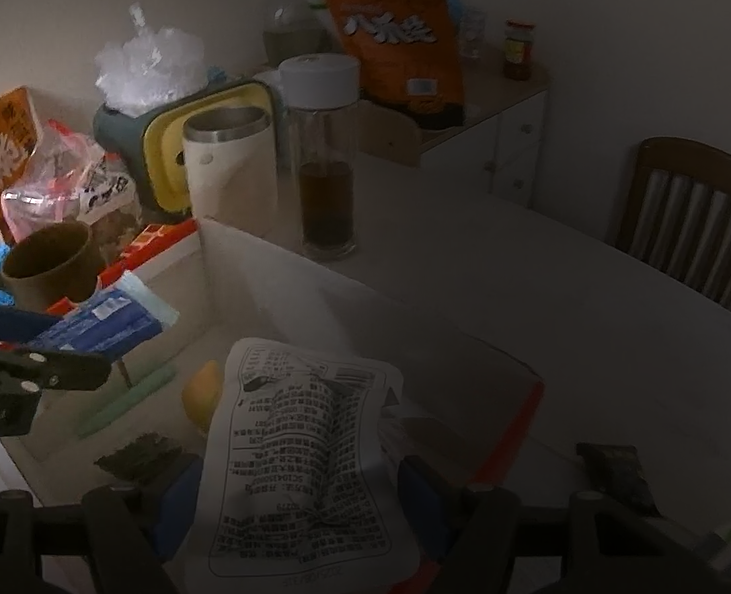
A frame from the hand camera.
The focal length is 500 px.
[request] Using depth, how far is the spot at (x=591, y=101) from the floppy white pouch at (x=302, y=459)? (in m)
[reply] 1.144
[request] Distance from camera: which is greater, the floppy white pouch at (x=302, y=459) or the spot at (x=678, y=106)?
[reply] spot at (x=678, y=106)
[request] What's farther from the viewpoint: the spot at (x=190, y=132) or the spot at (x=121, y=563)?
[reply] spot at (x=190, y=132)
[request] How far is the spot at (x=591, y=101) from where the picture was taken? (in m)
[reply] 1.009
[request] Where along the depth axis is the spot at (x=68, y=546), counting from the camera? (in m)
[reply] 0.071
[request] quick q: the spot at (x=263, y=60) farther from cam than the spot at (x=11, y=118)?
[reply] Yep.
